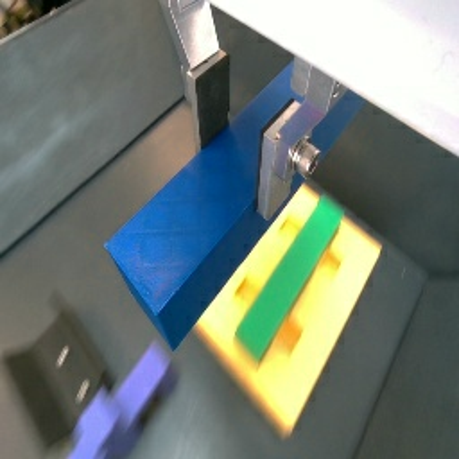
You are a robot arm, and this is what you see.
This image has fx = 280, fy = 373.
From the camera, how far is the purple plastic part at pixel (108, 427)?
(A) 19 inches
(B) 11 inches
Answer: (B) 11 inches
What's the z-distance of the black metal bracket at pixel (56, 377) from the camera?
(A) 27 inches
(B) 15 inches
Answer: (B) 15 inches
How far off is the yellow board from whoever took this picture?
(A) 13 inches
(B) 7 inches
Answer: (A) 13 inches
